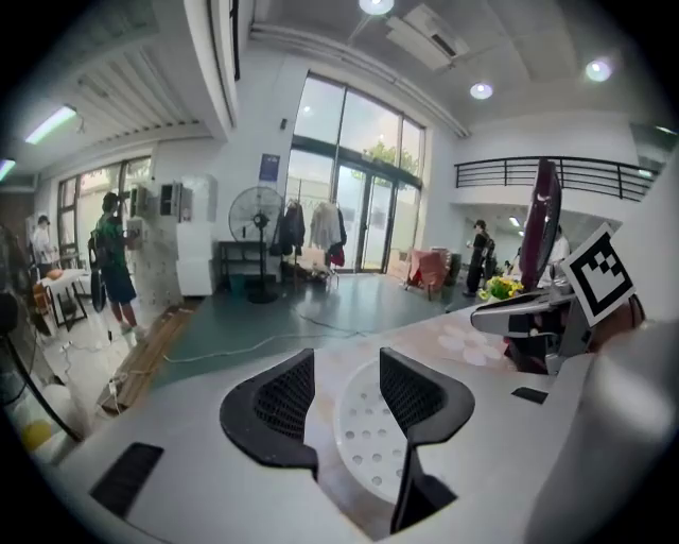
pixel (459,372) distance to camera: 0.26 meters
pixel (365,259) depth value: 3.79 meters
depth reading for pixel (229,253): 2.17 meters
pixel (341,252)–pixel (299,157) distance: 1.94 meters
